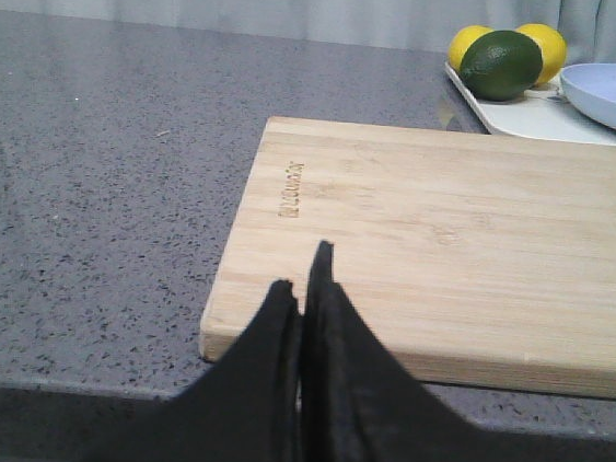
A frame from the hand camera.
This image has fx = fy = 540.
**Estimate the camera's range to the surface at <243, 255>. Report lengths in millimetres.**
238 millimetres or so.

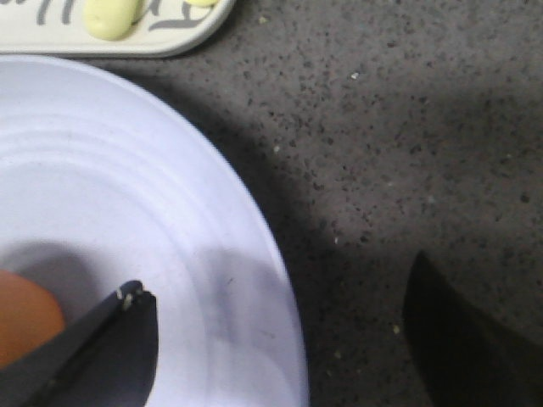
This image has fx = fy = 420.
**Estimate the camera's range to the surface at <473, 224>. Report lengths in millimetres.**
145 millimetres or so.

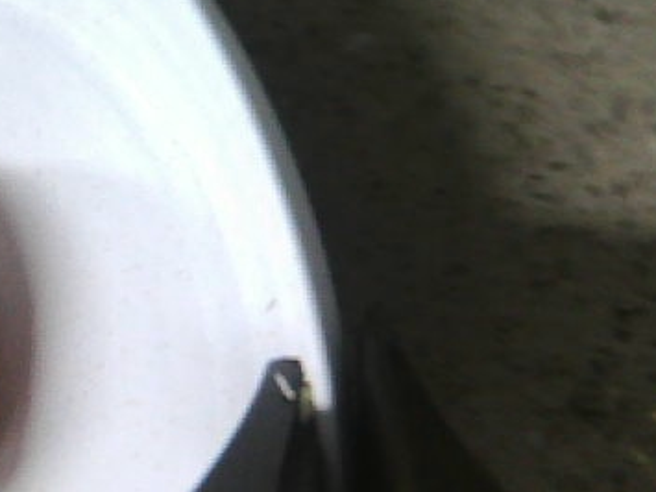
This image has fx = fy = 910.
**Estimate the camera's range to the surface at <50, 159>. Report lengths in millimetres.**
161 millimetres or so.

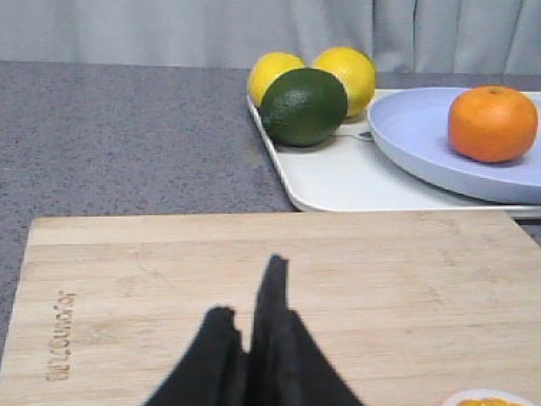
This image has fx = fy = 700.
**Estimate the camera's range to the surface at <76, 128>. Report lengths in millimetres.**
625 millimetres or so.

